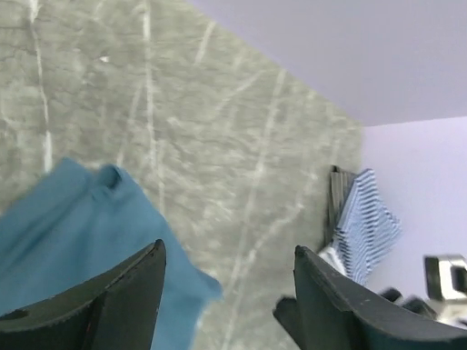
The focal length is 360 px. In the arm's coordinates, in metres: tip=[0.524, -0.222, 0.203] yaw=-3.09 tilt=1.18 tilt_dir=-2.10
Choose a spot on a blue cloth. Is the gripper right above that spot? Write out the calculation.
Blue cloth: at (82, 221)
Going straight down, the gripper lands at: (56, 234)
Error right in the picture: about 0.016 m
Error up in the picture: about 0.008 m
Picture right, in the arm's axes = (cos(yaw), sin(yaw)) = (cos(-3.09), sin(-3.09)) = (-0.999, -0.052)
Picture up, in the arm's axes = (-sin(yaw), cos(yaw)) = (0.052, -0.999)
Move = error right * picture right + error up * picture up = 0.016 * (-0.999, -0.052) + 0.008 * (0.052, -0.999) = (-0.016, -0.009) m
Target = tip + move = (0.524, -0.222) + (-0.016, -0.009) = (0.508, -0.231) m
Distance to move = sqrt((-0.016)^2 + (-0.009)^2) = 0.018 m
Lined up (within 0.02 m)? 0.018 < 0.02, so yes
